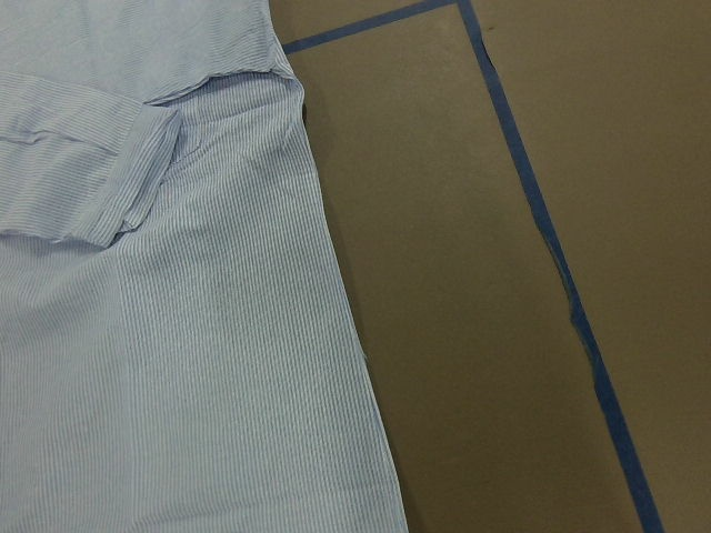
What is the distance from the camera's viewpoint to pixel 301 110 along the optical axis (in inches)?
14.43

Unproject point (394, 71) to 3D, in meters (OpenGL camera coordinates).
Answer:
(0.028, 0.142, -0.377)

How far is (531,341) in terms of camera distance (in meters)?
0.306

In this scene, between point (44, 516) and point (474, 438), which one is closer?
point (474, 438)

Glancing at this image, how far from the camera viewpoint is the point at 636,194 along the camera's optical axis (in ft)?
1.051

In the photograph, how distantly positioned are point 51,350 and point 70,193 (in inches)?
4.57

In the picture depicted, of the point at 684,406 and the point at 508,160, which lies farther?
the point at 508,160

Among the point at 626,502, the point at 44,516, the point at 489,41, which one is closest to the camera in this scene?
the point at 626,502

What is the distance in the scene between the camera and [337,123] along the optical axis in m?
0.373

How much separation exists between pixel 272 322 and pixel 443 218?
0.131 metres

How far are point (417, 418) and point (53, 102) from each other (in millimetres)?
374

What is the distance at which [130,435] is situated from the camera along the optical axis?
0.327 meters

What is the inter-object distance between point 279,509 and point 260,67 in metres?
0.308

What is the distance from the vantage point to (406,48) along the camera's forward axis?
382 millimetres

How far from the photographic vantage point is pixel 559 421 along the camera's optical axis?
291mm

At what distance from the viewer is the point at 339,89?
0.381 metres

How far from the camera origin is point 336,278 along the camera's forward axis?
13.23 inches

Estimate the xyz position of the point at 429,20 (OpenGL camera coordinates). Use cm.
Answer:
(5.4, 18.4, -38.5)

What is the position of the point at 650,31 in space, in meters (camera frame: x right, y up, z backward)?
(0.202, 0.161, -0.352)

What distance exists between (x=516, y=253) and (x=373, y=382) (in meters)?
0.120

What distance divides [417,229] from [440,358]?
0.280 ft

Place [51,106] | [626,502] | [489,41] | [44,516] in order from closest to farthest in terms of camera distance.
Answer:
1. [626,502]
2. [44,516]
3. [489,41]
4. [51,106]

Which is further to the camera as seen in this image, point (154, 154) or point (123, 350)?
point (154, 154)
